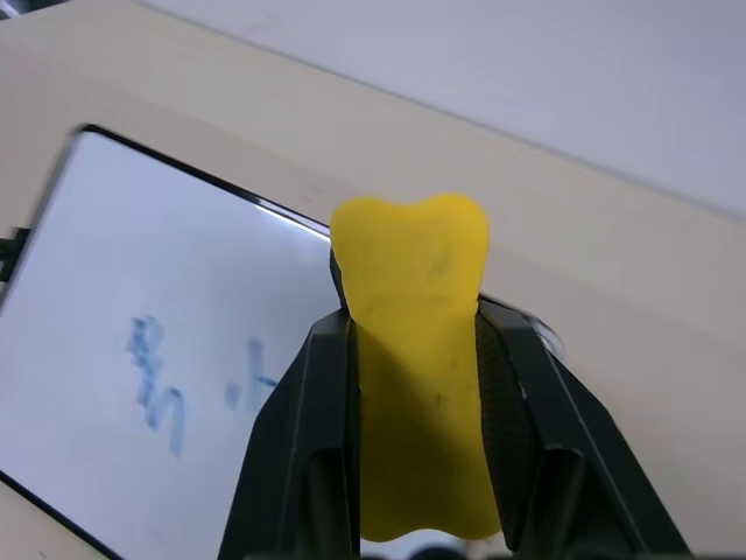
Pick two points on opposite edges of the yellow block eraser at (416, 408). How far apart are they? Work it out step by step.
Real size ≈ 6.5 cm
Endpoints: (407, 204), (422, 527)
Apparent size = √((422 - 407)² + (527 - 204)²) = 323 px
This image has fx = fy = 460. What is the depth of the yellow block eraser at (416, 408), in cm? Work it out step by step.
Depth = focal length × real size / apparent size = 460 × 6.5 / 323 = 9.3 cm
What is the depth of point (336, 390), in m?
0.067
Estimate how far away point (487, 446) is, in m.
0.082
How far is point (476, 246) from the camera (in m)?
0.097
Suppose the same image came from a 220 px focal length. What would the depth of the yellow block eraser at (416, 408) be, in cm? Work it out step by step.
Depth = focal length × real size / apparent size = 220 × 6.5 / 323 = 4.4 cm
